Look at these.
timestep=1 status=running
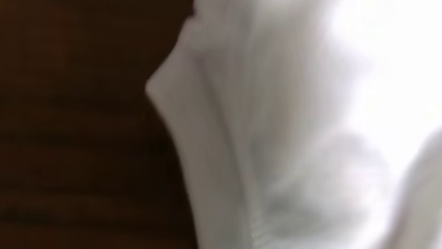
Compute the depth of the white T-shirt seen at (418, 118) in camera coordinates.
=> 13.3 centimeters
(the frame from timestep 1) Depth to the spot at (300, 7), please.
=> 12.4 centimeters
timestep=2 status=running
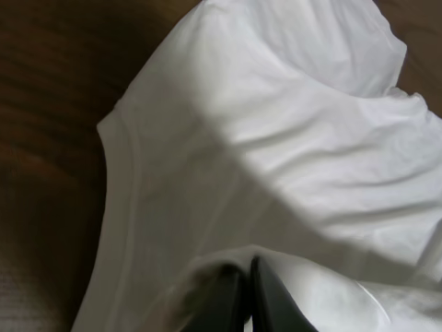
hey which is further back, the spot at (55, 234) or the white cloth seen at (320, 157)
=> the white cloth seen at (320, 157)
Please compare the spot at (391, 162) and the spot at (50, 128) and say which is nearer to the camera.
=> the spot at (50, 128)
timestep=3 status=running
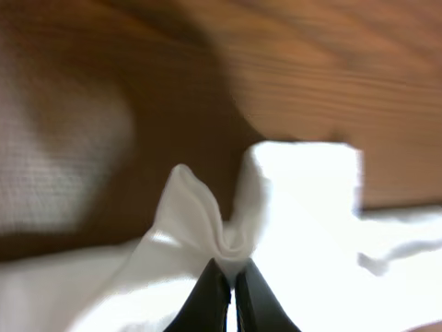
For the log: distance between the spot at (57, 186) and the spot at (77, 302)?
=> 5.8 centimeters
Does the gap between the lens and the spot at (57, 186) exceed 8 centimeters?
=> yes
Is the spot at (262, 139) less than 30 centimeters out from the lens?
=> yes
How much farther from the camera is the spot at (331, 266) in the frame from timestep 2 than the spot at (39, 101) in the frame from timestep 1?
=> 14.8 centimeters
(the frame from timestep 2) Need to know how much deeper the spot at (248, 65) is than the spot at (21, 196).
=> 7.3 centimeters
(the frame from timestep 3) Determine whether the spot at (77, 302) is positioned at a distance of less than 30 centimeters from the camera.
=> yes
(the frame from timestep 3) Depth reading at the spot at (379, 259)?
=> 22.0 centimeters
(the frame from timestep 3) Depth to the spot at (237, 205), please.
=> 16.3 centimeters
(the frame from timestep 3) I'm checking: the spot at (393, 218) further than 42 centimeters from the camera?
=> no
